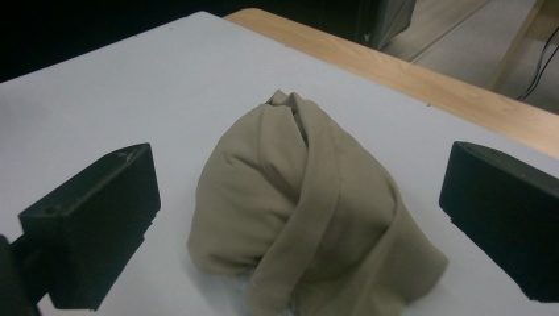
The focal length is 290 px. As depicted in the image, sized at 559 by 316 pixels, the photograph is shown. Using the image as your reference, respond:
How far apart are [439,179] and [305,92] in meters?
0.165

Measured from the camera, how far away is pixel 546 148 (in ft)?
0.917

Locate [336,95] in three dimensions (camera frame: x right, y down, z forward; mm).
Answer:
(65, -70, 320)

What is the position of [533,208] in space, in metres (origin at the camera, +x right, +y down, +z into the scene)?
(0.055, 0.011, 0.062)

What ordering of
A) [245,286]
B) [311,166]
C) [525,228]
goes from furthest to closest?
1. [245,286]
2. [311,166]
3. [525,228]

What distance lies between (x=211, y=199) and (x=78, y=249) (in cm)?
11.4

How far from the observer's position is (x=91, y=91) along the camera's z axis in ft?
1.123

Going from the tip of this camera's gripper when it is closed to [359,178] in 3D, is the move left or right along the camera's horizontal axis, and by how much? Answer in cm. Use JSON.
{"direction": "right", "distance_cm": 3.2}

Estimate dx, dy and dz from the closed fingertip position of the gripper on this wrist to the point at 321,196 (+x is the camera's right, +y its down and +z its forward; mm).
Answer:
(11, 12, 25)

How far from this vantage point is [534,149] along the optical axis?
0.829ft

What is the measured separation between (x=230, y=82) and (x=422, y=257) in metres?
0.276

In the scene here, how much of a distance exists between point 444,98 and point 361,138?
149 mm

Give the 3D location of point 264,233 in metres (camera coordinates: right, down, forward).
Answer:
(-0.008, 0.041, 0.154)

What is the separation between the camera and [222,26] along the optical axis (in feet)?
1.499

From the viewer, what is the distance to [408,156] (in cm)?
25.4

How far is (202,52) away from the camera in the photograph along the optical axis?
0.401m

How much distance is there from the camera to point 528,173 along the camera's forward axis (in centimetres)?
6.7

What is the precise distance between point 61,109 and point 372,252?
354 millimetres

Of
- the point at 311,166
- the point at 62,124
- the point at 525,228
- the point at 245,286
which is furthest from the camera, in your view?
the point at 62,124

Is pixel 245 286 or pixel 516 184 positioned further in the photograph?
pixel 245 286

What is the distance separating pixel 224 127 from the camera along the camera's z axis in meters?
0.289

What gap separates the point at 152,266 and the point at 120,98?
0.222m

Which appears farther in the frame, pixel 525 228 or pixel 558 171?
pixel 558 171

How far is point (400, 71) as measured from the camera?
1.266 ft

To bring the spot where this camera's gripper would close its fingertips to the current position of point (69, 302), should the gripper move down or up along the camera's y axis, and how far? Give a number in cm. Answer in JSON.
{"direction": "down", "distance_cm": 2.2}

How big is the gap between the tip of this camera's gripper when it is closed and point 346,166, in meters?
0.044
